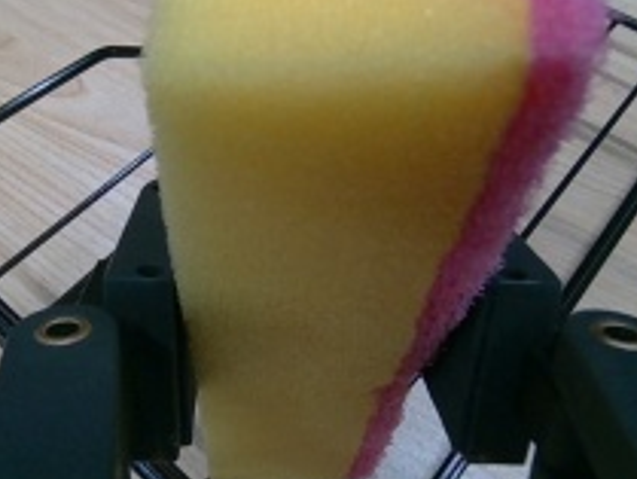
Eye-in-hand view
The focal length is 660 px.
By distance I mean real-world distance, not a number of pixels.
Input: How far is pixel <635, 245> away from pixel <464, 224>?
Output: About 185 millimetres.
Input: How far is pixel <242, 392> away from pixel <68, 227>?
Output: About 144 millimetres.
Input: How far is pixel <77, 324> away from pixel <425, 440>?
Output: About 122 millimetres.
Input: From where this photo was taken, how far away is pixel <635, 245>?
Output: About 210 millimetres.
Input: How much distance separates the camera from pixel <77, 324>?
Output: About 71 millimetres.
